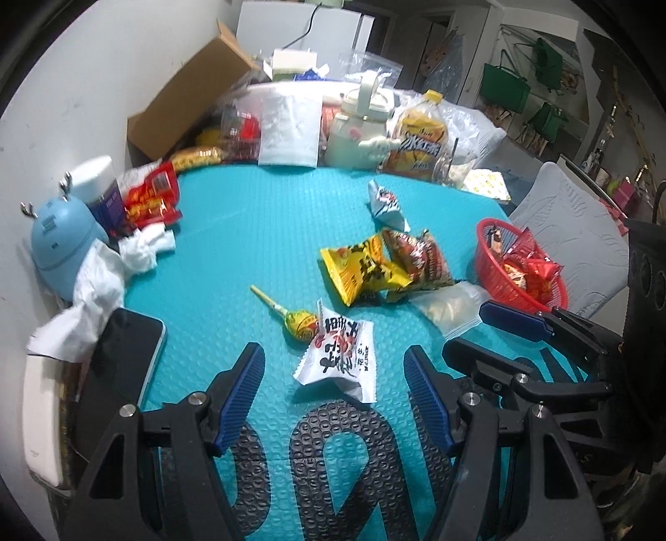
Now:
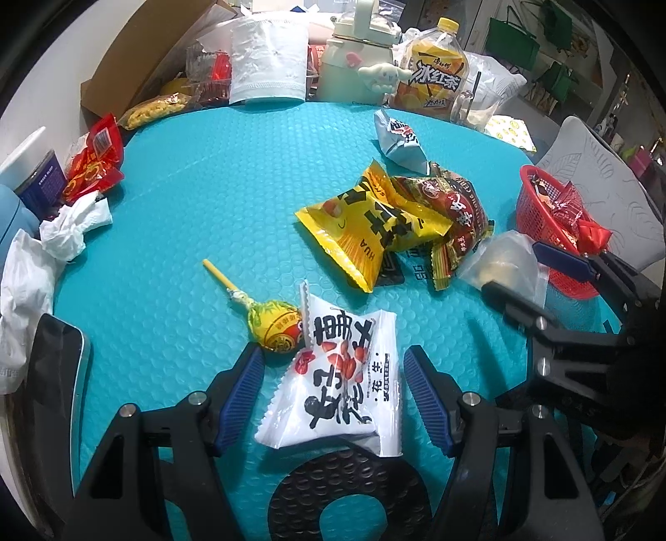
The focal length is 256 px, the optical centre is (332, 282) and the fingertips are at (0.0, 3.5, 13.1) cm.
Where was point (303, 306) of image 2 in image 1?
[319, 313]
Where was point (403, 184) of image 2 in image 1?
[387, 234]
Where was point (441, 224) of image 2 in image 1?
[404, 278]
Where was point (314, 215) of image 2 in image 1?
[331, 254]
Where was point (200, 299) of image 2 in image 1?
[251, 307]
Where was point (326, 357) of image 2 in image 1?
[332, 337]
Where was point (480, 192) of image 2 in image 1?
[445, 245]
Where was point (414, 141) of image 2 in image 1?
[396, 206]
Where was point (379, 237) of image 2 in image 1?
[362, 275]
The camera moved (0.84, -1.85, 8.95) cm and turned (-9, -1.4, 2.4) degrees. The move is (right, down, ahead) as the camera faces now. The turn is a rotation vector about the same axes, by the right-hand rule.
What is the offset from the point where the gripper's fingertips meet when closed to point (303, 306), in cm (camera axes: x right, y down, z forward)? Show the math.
In image 1: (319, 313)
Lens distortion: small
With the camera's turn undone = (319, 313) rotated by (9, 1.4, -2.4) degrees = (326, 273)
Parallax in y = 273 − 306 = -33 px
Pixels from centre = 273 − 282 = -9 px
Depth = (focal length × move down − pixels from centre × move ahead) / parallax = (256 × (-1.85) − (-9) × 8.95) / (-33) = (-473.6 − (-80.55)) / (-33) = -393.05 / (-33) = 11.9 cm
Right of the camera = (x − centre x) × depth / focal length = (303 − 332) × 11.9 / 256 = -1.3 cm
Down from the camera = (y − centre y) × depth / focal length = (306 − 282) × 11.9 / 256 = 1.1 cm
From the fingertips = (right, down, depth) − fingertips = (-1.3, 1.1, 11.9) − (0.0, 3.5, 13.1) = (-1.3, -2.4, -1.2) cm
Between the fingers? no
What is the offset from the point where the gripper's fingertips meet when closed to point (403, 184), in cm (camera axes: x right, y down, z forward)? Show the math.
In image 1: (387, 234)
Lens distortion: too large to triangulate
Depth by eye ≈ 14.6 cm
Right of the camera ≈ 4.4 cm
Down from the camera ≈ -6.1 cm
From the fingertips = (right, down, depth) − fingertips = (4.4, -6.1, 14.6) − (0.0, 3.5, 13.1) = (4.4, -9.6, 1.5) cm
Between the fingers? no
